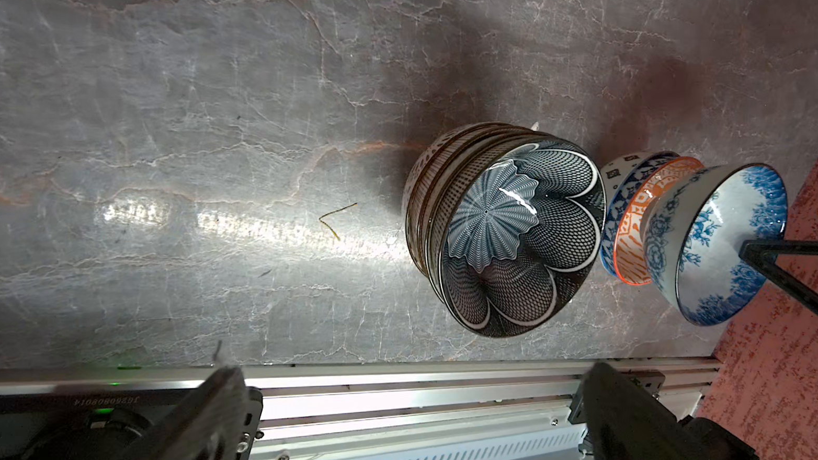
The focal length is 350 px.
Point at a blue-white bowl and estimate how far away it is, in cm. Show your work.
Location: (725, 207)
Endpoints: (657, 286), (785, 190)
Size in pixels = sqrt((785 - 657)^2 + (286 - 190)^2) = 160 px
Real size ≈ 11.9 cm
Depth = focal length * real size / size in pixels = 350 * 11.9 / 160 = 26.0 cm
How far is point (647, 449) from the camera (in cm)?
7.1
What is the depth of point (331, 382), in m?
0.302
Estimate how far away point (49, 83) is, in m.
0.177
